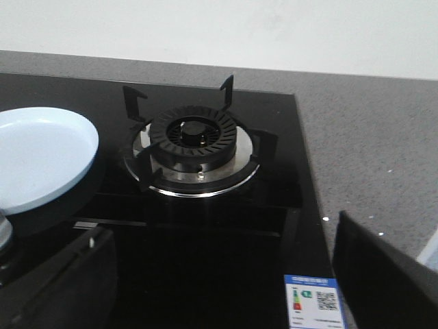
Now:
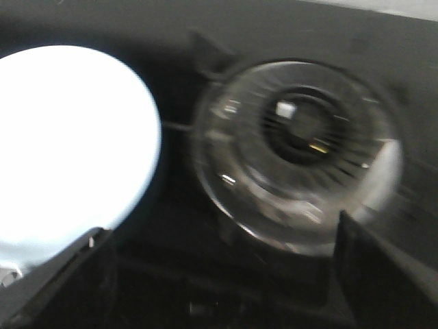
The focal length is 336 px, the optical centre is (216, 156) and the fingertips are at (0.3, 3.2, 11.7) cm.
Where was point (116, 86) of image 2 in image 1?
[72, 126]
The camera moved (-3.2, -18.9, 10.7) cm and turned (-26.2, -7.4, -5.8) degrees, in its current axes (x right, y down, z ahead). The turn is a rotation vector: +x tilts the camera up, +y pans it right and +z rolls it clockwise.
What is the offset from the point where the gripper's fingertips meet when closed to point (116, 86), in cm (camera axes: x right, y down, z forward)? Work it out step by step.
Same point in image 1: (72, 126)
Lens distortion: small
Without the rotation = (72, 126) rotated by (26.2, 7.4, 5.8) degrees = (114, -57)
Shift in y = -57 - 86 = -143 px
Pixels from centre = -57 - 156 = -213 px
Depth = (focal length * move down - pixels from centre * move ahead) / shift = (336 * (-18.9) - (-213) * 10.7) / (-143) = (-6350.4 - (-2279.1)) / (-143) = -4071.3 / (-143) = 28.5 cm
Right of the camera = (x - centre x) * depth / focal length = (116 - 216) * 28.5 / 336 = -8.5 cm
Down from the camera = (y - centre y) * depth / focal length = (86 - 156) * 28.5 / 336 = -5.9 cm
From the fingertips = (right, down, depth) - fingertips = (-8.5, -5.9, 28.5) - (0.3, 3.2, 11.7) = (-8.8, -9.1, 16.8) cm
Is that point where the fingertips would close? no
